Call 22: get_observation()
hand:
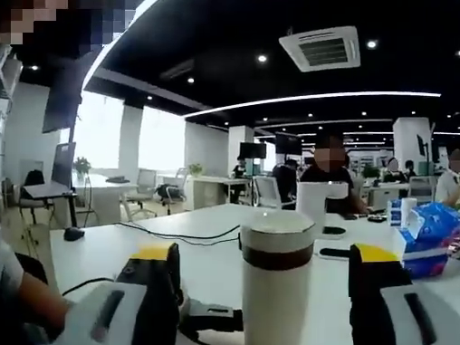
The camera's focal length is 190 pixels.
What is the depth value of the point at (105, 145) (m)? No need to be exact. 4.1 m
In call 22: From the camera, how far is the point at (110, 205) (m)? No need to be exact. 2.4 m
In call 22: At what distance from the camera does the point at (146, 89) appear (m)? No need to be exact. 4.0 m
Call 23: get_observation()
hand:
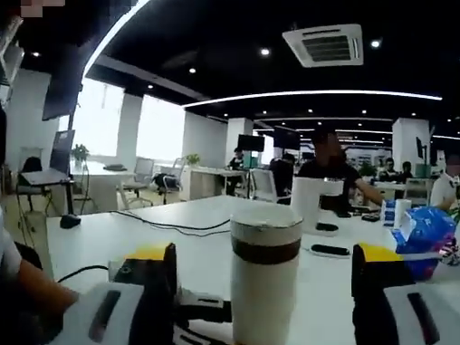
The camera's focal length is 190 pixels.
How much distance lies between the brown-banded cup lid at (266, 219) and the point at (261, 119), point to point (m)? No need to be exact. 6.1 m
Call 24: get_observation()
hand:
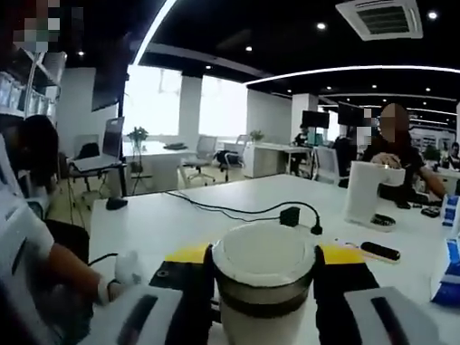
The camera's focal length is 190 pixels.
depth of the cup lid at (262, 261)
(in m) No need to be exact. 0.1 m
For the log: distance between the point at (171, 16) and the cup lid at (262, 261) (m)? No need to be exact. 3.8 m
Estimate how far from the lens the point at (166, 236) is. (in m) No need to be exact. 0.5 m
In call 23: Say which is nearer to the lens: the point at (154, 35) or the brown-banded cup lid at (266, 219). the brown-banded cup lid at (266, 219)
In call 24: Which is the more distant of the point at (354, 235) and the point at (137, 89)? the point at (137, 89)
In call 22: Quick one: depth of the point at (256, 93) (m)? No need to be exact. 4.4 m
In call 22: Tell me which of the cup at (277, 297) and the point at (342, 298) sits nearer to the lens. the cup at (277, 297)
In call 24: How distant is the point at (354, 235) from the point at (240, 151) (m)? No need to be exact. 3.1 m
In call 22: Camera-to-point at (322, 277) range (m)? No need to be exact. 0.4 m
